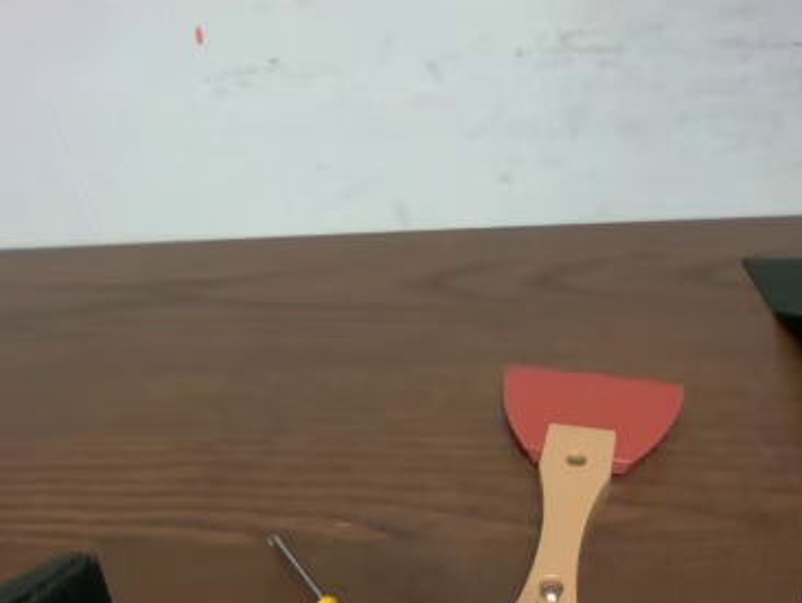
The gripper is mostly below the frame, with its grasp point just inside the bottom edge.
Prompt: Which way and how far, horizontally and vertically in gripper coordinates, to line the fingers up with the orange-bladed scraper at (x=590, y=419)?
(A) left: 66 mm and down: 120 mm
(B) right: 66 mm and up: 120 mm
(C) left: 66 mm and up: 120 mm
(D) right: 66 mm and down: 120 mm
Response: (D)

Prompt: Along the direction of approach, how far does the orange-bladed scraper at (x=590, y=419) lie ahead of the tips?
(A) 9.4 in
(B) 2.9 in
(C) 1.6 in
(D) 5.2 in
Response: (A)

